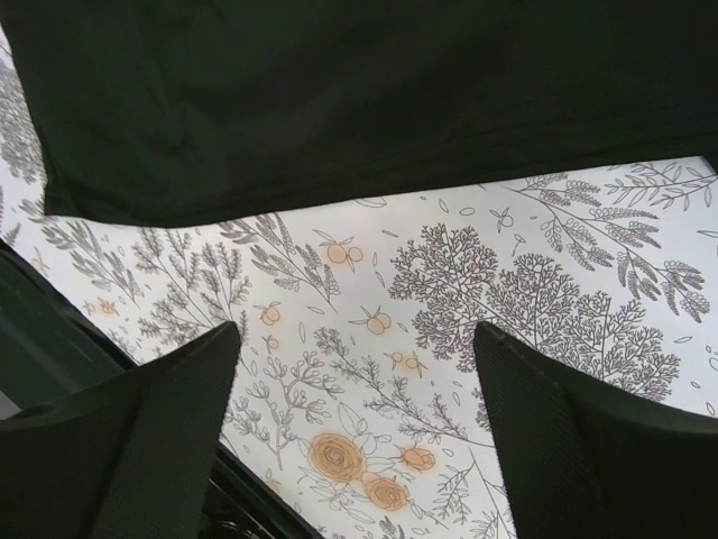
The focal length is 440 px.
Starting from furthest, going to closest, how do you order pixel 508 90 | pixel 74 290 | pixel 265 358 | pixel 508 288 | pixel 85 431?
pixel 74 290 → pixel 265 358 → pixel 508 288 → pixel 508 90 → pixel 85 431

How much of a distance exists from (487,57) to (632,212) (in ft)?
0.32

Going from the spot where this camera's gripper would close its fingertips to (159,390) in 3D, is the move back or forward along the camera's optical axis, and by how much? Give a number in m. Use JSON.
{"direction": "back", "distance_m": 0.057}

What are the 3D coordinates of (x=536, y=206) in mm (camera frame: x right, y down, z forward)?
(86, -33, 212)

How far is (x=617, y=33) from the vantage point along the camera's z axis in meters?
0.18

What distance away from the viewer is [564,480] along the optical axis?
85 mm

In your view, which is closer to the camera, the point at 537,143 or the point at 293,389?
the point at 537,143

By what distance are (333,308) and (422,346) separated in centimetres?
5.6

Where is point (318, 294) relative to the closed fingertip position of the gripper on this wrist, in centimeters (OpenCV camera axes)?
(-2.3, -0.7, 11.2)

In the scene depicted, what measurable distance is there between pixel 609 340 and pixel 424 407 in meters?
0.11

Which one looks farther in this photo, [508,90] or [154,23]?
[154,23]

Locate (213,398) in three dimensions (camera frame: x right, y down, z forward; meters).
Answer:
(-0.041, 0.035, 0.125)

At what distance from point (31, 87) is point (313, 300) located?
219mm

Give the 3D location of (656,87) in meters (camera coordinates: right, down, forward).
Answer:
(0.124, -0.078, 0.182)

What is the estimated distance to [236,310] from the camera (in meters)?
0.28

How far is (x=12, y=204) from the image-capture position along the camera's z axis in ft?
1.01

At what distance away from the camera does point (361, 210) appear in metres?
0.24

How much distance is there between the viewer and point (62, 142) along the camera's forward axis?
0.893 ft

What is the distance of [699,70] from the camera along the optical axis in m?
0.18

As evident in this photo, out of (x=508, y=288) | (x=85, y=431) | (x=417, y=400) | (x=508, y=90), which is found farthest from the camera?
(x=417, y=400)

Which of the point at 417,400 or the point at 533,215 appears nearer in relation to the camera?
the point at 533,215

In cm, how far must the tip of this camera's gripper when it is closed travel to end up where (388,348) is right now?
11.4

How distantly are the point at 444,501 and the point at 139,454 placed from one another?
9.72 inches

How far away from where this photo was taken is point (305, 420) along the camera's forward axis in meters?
0.29

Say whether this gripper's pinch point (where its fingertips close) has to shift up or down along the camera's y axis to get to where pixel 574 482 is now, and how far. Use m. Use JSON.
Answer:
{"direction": "down", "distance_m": 0.019}

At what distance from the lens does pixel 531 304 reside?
0.23m

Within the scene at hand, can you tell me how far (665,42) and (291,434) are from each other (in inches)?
11.52
